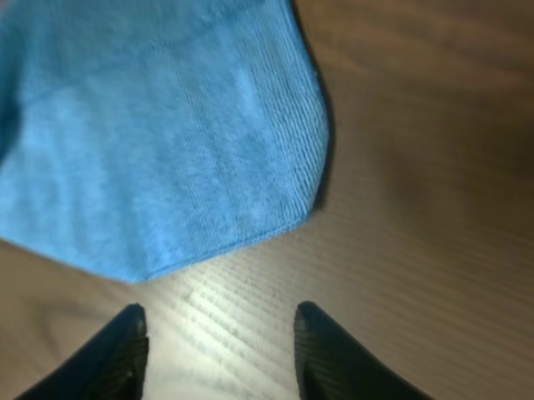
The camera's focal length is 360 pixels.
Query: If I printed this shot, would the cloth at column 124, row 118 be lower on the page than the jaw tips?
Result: No
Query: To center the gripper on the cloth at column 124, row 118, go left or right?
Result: Left
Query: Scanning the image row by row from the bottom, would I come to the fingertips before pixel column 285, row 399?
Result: No
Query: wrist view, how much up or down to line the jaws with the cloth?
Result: Up: 0.022 meters
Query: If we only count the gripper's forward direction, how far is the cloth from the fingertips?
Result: 0.157 meters
